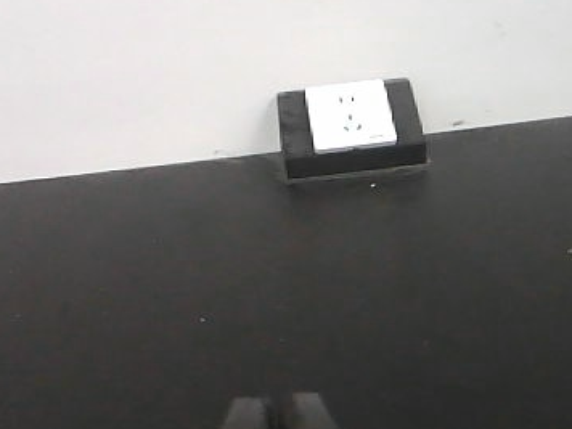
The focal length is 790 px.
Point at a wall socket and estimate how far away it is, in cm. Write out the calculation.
Position in the image: (351, 113)
Edge pixels: (310, 121), (391, 110)
Span in the image = √((391 - 310)² + (121 - 110)²) = 82 px
Physical span ≈ 8.6 cm
Distance = focal length × physical span / span in the image = 790 × 8.6 / 82 = 82.9 cm
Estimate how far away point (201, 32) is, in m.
0.834
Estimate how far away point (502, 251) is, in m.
0.636
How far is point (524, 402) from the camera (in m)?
0.470
